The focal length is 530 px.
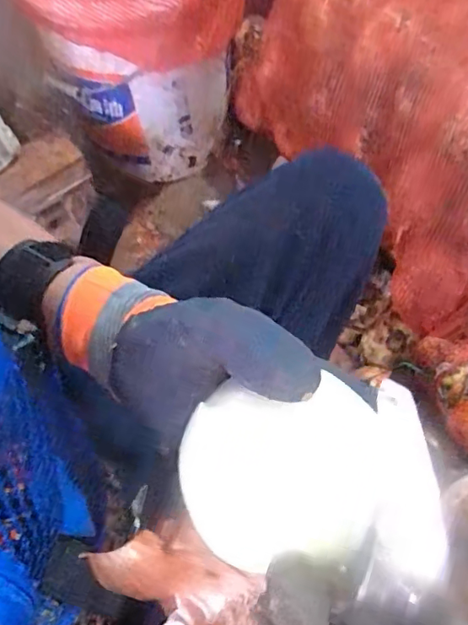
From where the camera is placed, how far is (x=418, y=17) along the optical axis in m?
0.703

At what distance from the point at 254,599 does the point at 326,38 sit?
727mm

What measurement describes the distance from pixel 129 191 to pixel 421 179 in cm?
52.5

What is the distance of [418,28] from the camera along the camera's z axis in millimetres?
690

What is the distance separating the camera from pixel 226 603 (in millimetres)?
243

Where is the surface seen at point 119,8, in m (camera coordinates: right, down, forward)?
(-0.125, -0.328, 0.692)

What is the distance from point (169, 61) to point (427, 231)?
0.391 m

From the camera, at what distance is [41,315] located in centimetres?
30.2

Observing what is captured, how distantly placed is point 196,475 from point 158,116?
0.710 m

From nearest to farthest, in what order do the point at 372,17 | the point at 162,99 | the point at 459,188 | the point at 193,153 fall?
the point at 459,188, the point at 372,17, the point at 162,99, the point at 193,153

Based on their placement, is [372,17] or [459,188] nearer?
[459,188]

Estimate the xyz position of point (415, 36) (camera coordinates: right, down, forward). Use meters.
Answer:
(0.216, -0.309, 0.684)

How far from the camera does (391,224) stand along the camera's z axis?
67.6cm

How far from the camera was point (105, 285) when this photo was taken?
291mm

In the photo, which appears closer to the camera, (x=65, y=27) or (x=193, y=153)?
(x=65, y=27)

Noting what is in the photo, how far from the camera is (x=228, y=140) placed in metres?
0.982

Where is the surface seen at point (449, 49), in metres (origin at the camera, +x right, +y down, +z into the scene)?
(0.245, -0.281, 0.646)

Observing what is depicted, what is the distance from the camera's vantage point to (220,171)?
977 mm

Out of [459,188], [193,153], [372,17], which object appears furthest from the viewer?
[193,153]

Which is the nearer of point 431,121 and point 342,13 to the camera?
point 431,121

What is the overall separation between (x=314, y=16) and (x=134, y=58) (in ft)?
0.792

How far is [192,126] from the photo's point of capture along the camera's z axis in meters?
0.875

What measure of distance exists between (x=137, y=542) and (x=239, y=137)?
871 millimetres
